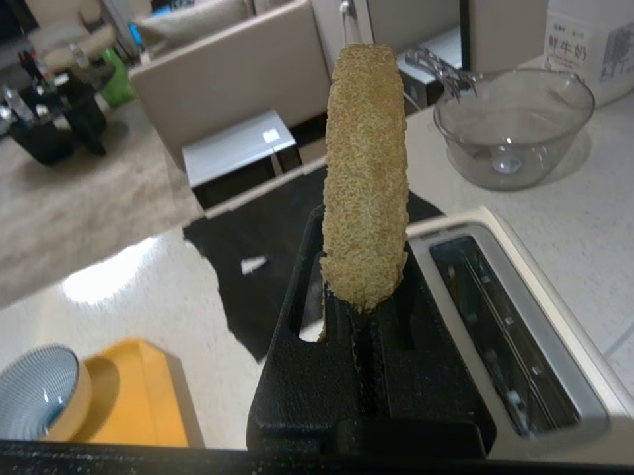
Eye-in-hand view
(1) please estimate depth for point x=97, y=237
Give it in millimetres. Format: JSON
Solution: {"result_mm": 2222}
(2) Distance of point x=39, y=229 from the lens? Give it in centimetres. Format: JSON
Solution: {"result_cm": 242.9}
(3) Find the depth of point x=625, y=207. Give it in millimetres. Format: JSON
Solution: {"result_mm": 471}
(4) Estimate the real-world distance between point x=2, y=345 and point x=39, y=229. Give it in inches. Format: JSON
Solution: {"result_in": 87.2}
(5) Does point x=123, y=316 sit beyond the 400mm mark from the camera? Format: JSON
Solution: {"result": true}
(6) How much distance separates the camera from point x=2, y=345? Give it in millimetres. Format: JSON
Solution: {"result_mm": 568}
